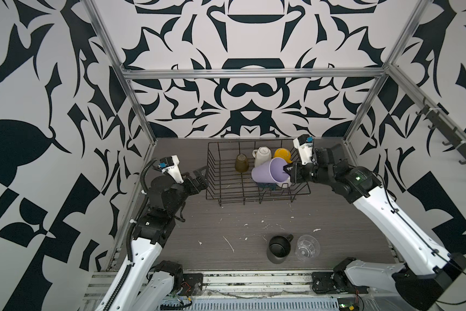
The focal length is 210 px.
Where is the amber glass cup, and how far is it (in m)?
(241, 163), 1.019 m
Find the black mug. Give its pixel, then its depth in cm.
(279, 246), 83.3 cm
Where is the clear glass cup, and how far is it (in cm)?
(308, 248), 83.2 cm
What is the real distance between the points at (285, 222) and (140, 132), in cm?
91.8
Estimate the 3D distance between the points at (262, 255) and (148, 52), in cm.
97.9
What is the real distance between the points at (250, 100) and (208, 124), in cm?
28.4
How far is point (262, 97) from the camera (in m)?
1.08
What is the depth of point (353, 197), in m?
0.48
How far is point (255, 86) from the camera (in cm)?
103.3
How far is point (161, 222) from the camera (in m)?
0.52
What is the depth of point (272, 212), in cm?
93.4
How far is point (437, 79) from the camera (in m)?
0.71
